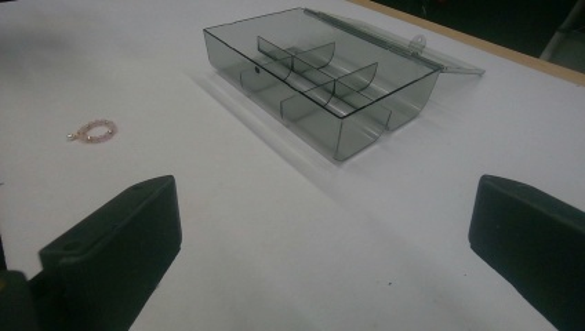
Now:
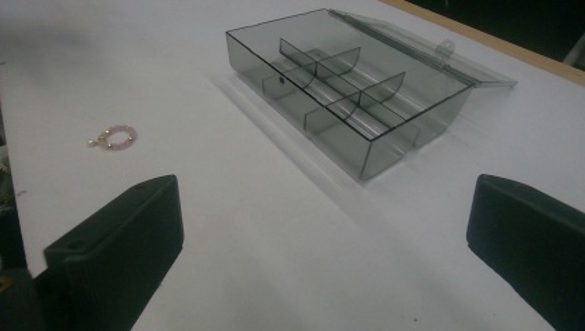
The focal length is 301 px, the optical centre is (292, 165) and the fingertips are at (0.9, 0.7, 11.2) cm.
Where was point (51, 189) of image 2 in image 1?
[30, 181]
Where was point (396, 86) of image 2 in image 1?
[370, 76]
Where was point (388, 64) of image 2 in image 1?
[362, 58]
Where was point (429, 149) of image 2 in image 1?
[403, 132]
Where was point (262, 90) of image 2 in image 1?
[240, 83]
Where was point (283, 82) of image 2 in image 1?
[259, 71]
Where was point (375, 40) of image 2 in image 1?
[348, 34]
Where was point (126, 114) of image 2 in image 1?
[105, 110]
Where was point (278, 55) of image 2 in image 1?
[256, 53]
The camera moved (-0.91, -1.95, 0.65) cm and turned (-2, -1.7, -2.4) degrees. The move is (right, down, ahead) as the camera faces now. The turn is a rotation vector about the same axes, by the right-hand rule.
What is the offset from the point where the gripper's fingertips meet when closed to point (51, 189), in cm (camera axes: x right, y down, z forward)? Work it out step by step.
In image 1: (30, 181)
Lens distortion: small
Without the rotation = (30, 181) rotated by (2, 1.7, 2.4) degrees = (45, 160)
Disparity in y = 160 - 189 = -29 px
Pixels from centre = 160 - 165 = -5 px
Depth = (focal length * move down - pixels from centre * move ahead) / disparity = (301 * (-1.95) - (-5) * 0.65) / (-29) = (-586.95 - (-3.25)) / (-29) = -583.7 / (-29) = 20.1 cm
Right of the camera = (x - centre x) * depth / focal length = (51 - 292) * 20.1 / 301 = -16.1 cm
Down from the camera = (y - centre y) * depth / focal length = (189 - 165) * 20.1 / 301 = 1.6 cm
Offset = (right, down, depth) - fingertips = (-16.1, 1.6, 20.1) - (0.9, 0.7, 11.2) = (-17.0, 0.9, 8.9) cm
Between the fingers? no
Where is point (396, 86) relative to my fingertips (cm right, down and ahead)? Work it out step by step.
In image 1: (370, 76)
Lens distortion: small
Without the rotation = (370, 76) rotated by (2, 1.7, 2.4) degrees = (384, 67)
Disparity in y = 67 - 86 = -19 px
Pixels from centre = 67 - 165 = -98 px
Depth = (focal length * move down - pixels from centre * move ahead) / disparity = (301 * (-1.95) - (-98) * 0.65) / (-19) = (-586.95 - (-63.7)) / (-19) = -523.25 / (-19) = 27.5 cm
Right of the camera = (x - centre x) * depth / focal length = (396 - 292) * 27.5 / 301 = 9.5 cm
Down from the camera = (y - centre y) * depth / focal length = (86 - 165) * 27.5 / 301 = -7.2 cm
Offset = (right, down, depth) - fingertips = (9.5, -7.2, 27.5) - (0.9, 0.7, 11.2) = (8.6, -7.9, 16.3) cm
Between the fingers? no
